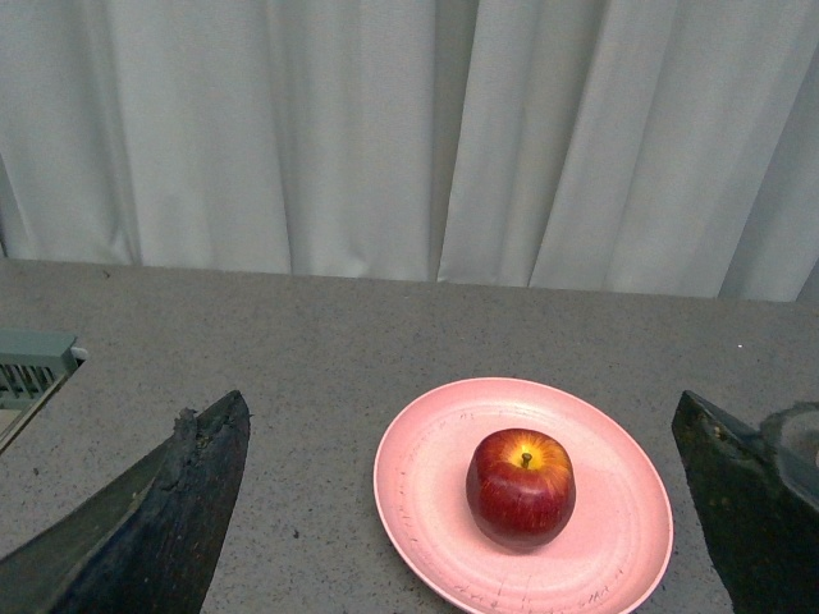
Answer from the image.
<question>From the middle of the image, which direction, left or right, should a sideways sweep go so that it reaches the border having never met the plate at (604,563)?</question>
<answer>left</answer>
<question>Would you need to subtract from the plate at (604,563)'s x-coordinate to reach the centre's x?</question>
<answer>yes</answer>
